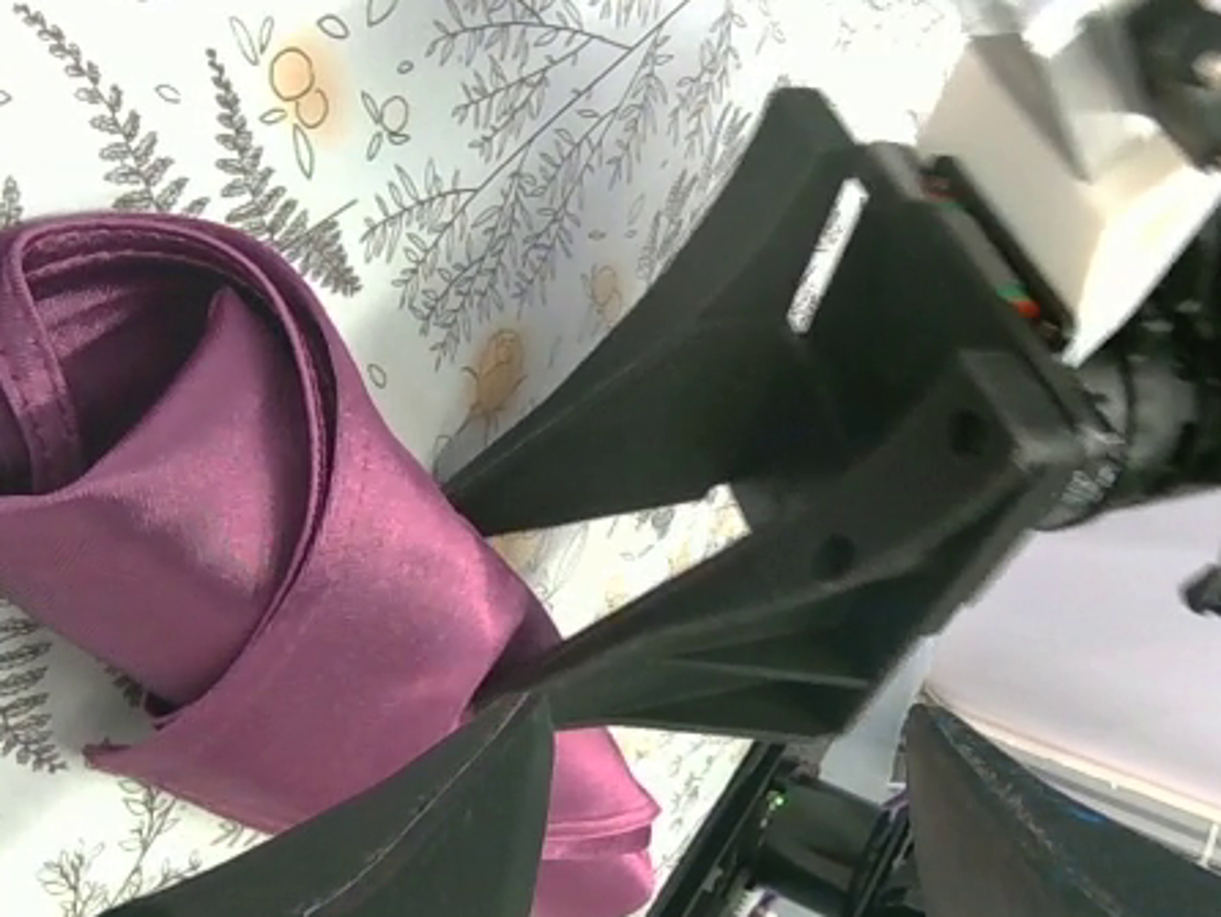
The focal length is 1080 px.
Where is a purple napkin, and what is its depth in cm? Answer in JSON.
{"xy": [78, 387], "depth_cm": 14.5}
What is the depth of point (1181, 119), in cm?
15.3
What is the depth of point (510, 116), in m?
0.224
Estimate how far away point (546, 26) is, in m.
0.225
